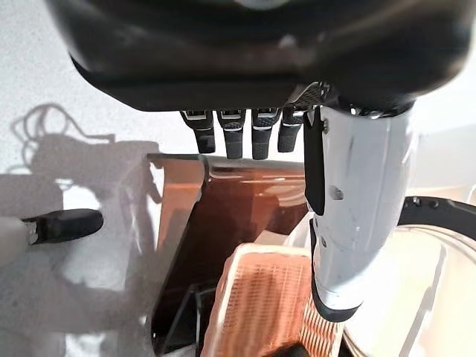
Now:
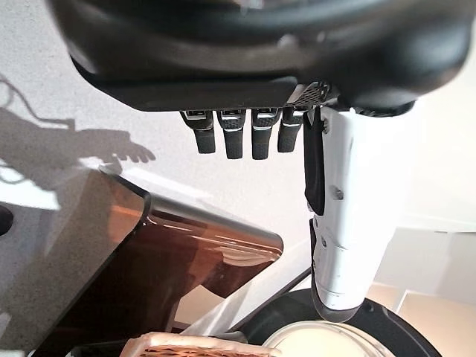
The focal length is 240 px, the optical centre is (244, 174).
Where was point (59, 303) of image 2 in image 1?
[160, 270]
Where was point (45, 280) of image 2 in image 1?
[144, 255]
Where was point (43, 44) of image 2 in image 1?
[60, 62]
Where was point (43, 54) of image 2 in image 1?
[64, 71]
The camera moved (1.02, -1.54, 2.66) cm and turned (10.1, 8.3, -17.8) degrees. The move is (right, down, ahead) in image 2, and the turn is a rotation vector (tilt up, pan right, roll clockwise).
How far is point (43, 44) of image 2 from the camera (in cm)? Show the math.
Match in image 1: (60, 62)
Lens distortion: small
Corrected for the turn = (60, 62) rotated by (-10.1, -8.3, 17.8) degrees = (59, 44)
Parallax in x = 59 − 43 = 16 px
Pixels from centre = 59 − 244 = -185 px
Depth = (focal length × move right − pixels from centre × move ahead) / parallax = (240 × 1.02 − (-185) × 2.66) / 16 = (244.8 − (-492.1)) / 16 = 736.9 / 16 = 46.1 cm
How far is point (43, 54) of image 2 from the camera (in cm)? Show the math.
Match in image 1: (64, 71)
Lens distortion: small
Corrected for the turn = (64, 71) rotated by (-10.1, -8.3, 17.8) degrees = (59, 53)
Parallax in x = 59 − 43 = 16 px
Pixels from centre = 59 − 244 = -185 px
Depth = (focal length × move right − pixels from centre × move ahead) / parallax = (240 × 1.02 − (-185) × 2.66) / 16 = (244.8 − (-492.1)) / 16 = 736.9 / 16 = 46.1 cm
